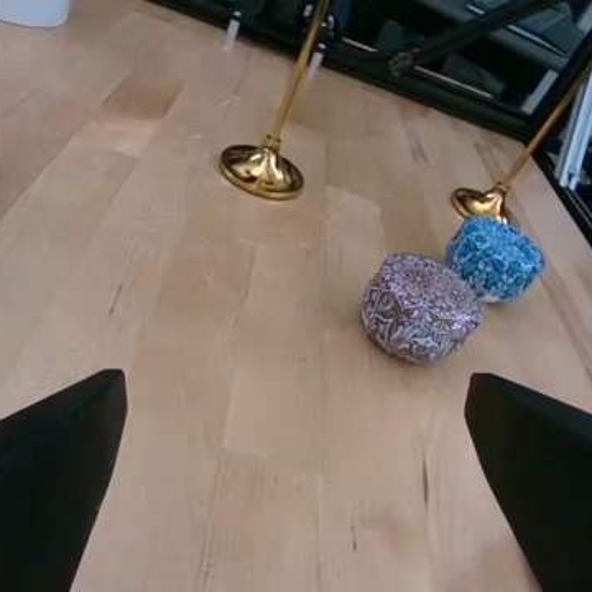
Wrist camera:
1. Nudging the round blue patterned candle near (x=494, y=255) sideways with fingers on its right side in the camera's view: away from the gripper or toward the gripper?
toward the gripper
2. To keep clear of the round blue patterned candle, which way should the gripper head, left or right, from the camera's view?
left
